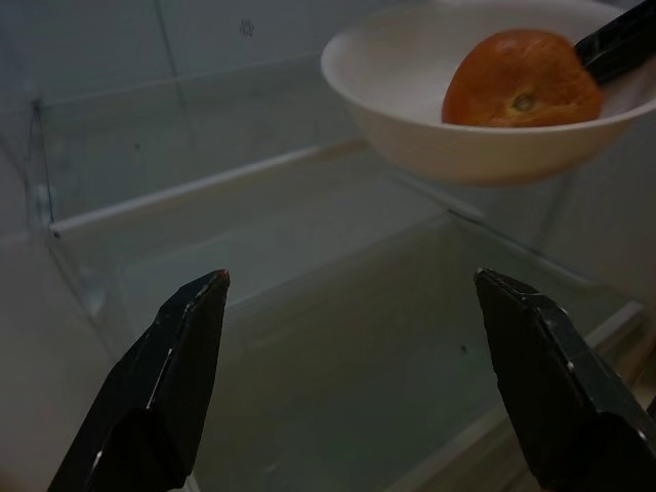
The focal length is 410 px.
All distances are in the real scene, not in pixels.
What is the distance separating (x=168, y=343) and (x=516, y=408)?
6.9cm

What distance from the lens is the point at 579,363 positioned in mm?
68

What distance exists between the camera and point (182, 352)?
0.239 feet

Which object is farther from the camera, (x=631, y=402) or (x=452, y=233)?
(x=452, y=233)

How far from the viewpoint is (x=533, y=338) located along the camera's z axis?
0.076m

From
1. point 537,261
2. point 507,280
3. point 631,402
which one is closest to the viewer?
point 631,402

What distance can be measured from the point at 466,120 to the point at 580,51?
0.066 metres

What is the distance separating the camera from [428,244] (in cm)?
58.0

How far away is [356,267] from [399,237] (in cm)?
8.0

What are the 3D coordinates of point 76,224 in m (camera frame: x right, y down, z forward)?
(-0.105, -0.009, 0.169)

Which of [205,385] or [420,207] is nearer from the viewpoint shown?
[205,385]

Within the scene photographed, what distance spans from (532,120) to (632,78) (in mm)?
57

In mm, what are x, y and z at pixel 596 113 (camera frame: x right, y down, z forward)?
(119, -59, 180)

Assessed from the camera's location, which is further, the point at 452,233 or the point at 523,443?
the point at 452,233

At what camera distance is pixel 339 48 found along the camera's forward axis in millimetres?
233

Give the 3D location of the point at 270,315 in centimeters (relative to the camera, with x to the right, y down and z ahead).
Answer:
(-6.9, 8.0, 48.2)

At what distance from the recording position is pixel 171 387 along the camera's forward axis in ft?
0.223

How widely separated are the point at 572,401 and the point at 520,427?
18 mm

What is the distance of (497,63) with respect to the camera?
185mm

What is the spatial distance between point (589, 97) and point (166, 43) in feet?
1.219

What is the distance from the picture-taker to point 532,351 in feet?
0.251

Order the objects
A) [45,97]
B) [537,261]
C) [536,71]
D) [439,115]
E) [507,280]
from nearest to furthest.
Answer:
[507,280]
[536,71]
[439,115]
[45,97]
[537,261]

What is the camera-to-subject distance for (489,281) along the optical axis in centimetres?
9.6
